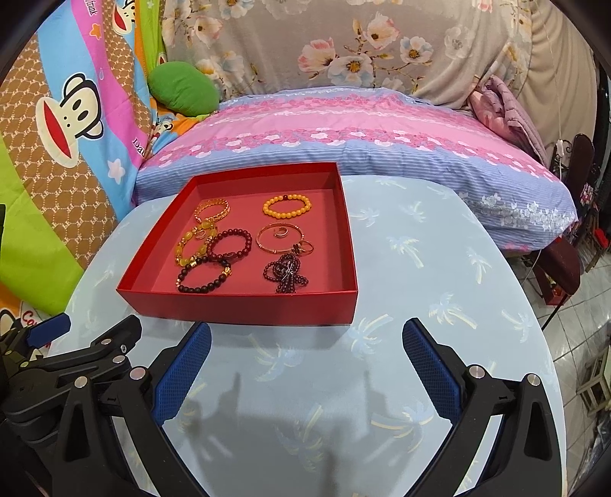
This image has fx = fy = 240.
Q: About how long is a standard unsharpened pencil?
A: A standard unsharpened pencil is about 19 centimetres long.
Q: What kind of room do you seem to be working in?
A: A bedroom
Q: Which is closer: the spot at pixel (354, 159), the spot at pixel (243, 414)?
A: The spot at pixel (243, 414), it seems.
Q: Depth reading at the spot at pixel (403, 301)?
A: Approximately 8.6 inches.
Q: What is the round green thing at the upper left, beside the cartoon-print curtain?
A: A green cushion
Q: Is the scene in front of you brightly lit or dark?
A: Brightly lit
Q: So how far away from us is the shallow red tray @ (237, 306) in this picture?
A: Estimated at 7.4 inches.
Q: Is the spot at pixel (260, 195) less than 6.9 inches from the camera? Reply YES or NO.
A: NO.
